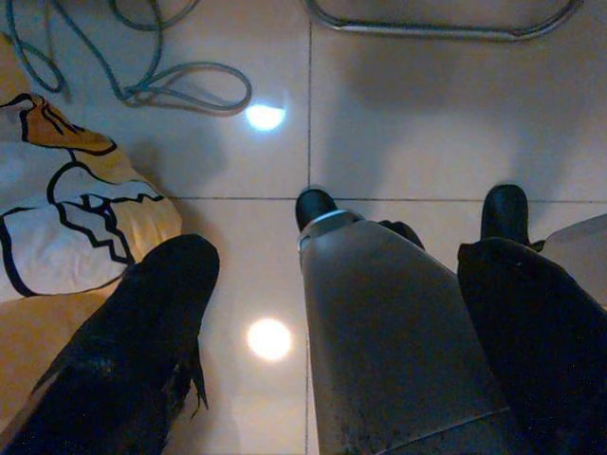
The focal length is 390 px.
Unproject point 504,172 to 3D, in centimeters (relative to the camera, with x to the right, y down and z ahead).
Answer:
(30.7, -8.4, 59.6)

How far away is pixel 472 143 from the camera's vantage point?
0.589m

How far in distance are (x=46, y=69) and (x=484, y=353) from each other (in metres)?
0.699

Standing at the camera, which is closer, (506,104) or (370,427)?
(370,427)

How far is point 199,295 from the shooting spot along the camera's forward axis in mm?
87

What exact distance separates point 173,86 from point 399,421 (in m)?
0.588

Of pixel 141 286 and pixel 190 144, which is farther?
pixel 190 144

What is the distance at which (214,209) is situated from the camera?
60.1 cm

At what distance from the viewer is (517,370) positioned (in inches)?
2.88

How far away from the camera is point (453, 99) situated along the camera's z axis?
0.579m

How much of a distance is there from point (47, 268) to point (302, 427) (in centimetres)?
53.3

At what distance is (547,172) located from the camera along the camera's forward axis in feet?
1.959

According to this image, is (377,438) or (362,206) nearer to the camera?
(377,438)

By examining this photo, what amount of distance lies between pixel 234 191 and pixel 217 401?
36.0cm

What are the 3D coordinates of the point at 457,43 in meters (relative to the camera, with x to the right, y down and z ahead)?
(0.223, -0.270, 0.565)

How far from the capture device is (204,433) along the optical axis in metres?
0.665

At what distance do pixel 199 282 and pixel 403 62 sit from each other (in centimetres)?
57.1

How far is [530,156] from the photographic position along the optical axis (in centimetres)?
59.3

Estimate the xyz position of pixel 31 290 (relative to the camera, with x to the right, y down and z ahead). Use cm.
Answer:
(-19.6, 4.6, 27.4)

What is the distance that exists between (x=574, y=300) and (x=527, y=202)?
611 mm

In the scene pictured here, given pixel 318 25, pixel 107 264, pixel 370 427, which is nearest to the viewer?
pixel 370 427

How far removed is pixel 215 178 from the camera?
0.594 m

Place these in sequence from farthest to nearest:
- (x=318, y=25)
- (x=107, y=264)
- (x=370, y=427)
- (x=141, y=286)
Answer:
(x=318, y=25) > (x=107, y=264) > (x=370, y=427) > (x=141, y=286)
